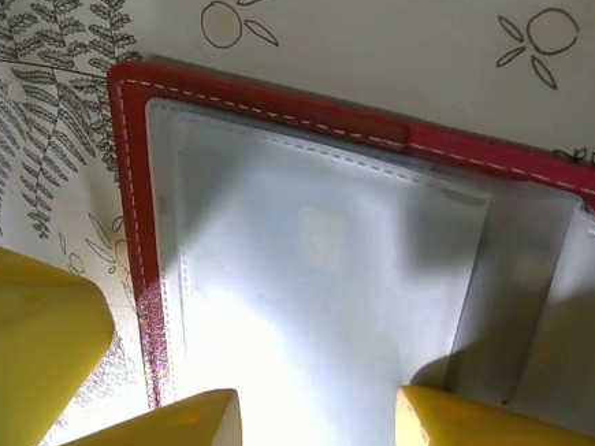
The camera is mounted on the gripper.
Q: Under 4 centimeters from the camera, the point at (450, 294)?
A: No
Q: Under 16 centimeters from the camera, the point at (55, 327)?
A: Yes
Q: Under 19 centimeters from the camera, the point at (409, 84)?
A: Yes
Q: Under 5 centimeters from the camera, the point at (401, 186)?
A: No
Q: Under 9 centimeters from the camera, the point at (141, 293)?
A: No
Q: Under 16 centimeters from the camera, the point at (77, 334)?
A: Yes
